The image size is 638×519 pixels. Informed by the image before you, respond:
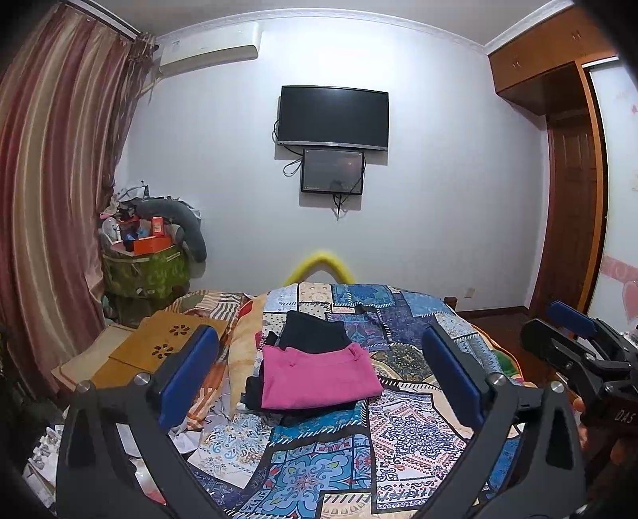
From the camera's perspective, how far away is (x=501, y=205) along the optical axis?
5.316ft

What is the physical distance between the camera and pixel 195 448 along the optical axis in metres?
0.312

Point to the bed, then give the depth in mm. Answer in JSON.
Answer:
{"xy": [399, 419], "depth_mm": 358}

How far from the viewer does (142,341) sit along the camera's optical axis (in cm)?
63.1

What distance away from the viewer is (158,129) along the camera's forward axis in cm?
143.6

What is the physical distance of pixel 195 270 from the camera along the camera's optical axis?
1712mm

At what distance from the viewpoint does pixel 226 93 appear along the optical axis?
140.0 cm

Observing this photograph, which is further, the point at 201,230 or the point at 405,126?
the point at 201,230

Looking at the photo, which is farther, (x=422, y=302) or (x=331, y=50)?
(x=331, y=50)

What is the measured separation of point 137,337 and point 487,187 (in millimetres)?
2350

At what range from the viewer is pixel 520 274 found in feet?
5.865

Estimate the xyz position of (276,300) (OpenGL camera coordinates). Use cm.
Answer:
(-16.8, -16.3, -91.7)

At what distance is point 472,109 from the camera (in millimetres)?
1418

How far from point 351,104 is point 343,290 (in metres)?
1.211

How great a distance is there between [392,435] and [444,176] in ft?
5.682

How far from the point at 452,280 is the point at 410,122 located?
1.261 m

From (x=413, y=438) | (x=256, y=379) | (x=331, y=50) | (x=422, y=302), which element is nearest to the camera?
(x=413, y=438)

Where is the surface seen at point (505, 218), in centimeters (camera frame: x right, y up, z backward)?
(159.2, 33.2, -164.9)
